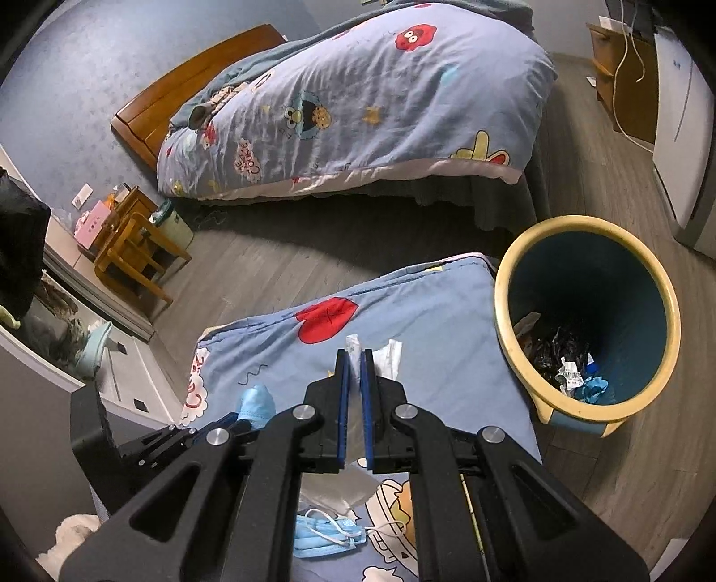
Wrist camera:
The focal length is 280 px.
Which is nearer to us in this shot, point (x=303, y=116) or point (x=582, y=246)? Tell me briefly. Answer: Pretty sure it's point (x=582, y=246).
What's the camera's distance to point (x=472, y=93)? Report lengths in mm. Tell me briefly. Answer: That's 248 mm.
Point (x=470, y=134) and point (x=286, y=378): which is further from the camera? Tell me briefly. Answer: Point (x=286, y=378) is deeper.
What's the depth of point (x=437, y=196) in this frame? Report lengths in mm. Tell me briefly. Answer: About 529 mm from the camera.
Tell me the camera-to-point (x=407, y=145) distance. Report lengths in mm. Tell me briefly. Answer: The depth is 375 mm.
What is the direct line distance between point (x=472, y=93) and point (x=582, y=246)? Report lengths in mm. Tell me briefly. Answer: I get 252 mm.
